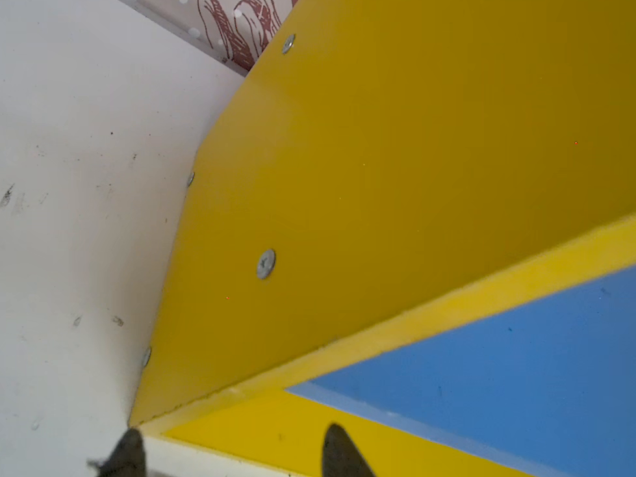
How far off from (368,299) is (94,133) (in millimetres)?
264

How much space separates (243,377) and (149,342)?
14.3 centimetres

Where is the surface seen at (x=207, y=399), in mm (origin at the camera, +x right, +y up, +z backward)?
(-42, -55, -162)

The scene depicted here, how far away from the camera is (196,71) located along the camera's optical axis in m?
0.379

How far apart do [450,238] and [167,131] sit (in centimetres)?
28.9

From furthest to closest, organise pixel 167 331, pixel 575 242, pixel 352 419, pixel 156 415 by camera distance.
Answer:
pixel 352 419 > pixel 167 331 > pixel 156 415 > pixel 575 242

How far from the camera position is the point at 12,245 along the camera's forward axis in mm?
226

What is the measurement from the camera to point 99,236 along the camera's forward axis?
10.33 inches

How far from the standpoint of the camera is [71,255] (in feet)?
0.809

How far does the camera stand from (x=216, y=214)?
23.4cm

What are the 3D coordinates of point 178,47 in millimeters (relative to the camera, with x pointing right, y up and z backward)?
(-129, 165, -377)

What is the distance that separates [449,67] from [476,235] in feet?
0.149

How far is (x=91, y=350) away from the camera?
0.235 metres

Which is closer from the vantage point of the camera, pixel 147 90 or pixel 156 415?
pixel 156 415

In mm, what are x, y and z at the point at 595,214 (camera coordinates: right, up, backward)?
(40, 4, -74)

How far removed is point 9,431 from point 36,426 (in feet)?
0.040

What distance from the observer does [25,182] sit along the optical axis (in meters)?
0.244

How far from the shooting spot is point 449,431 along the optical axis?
17.5cm

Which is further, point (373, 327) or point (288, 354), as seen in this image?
point (288, 354)

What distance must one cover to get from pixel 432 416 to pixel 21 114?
28.7 cm

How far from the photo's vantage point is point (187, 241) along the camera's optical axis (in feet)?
0.866

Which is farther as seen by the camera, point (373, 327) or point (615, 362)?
point (615, 362)

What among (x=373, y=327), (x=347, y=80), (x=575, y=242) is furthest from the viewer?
(x=347, y=80)
